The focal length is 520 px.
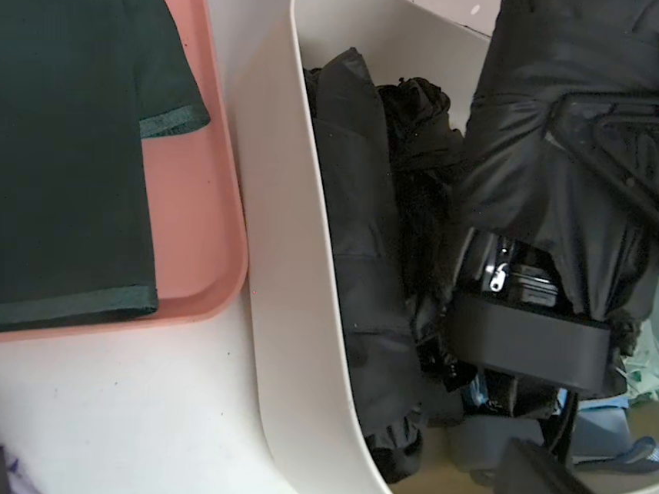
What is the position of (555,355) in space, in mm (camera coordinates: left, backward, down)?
(-76, -200, 33)

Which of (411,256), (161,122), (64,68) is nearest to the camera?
(64,68)

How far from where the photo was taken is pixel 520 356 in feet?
0.657

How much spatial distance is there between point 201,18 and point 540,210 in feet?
0.685

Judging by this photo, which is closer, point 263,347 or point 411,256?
point 263,347

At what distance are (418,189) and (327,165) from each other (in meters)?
0.067

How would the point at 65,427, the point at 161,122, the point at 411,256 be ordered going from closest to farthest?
the point at 65,427
the point at 161,122
the point at 411,256

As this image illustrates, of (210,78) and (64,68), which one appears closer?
(64,68)

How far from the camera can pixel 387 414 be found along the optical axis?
0.713 ft

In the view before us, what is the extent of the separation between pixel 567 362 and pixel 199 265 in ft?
0.506

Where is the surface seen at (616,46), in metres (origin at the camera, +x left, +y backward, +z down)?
(-0.102, -0.197, -0.069)

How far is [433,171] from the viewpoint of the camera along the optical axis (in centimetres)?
29.0

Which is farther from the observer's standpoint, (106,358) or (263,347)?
(263,347)

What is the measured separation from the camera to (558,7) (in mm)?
197

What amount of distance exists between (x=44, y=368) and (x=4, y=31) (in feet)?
0.462

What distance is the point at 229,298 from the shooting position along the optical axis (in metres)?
0.242

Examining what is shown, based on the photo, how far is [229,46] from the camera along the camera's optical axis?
30.9 cm

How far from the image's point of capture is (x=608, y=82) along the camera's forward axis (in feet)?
0.649

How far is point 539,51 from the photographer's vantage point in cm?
20.0

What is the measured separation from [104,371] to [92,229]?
2.16 inches

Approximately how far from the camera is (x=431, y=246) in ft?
0.890

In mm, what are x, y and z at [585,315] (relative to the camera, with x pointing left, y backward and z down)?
(-88, -202, 21)

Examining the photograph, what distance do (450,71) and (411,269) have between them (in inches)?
6.76
